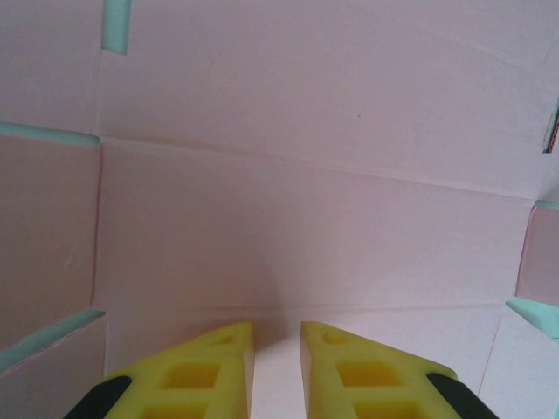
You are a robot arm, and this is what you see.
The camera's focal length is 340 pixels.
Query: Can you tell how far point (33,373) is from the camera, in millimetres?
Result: Maybe 74 millimetres.
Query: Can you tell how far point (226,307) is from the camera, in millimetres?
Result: Maybe 90 millimetres.
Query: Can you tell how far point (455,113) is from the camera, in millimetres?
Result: Maybe 104 millimetres.
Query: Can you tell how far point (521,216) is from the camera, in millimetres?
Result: Maybe 123 millimetres.
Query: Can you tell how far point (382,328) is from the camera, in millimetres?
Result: Maybe 111 millimetres.
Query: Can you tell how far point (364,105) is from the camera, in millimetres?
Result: Maybe 93 millimetres.
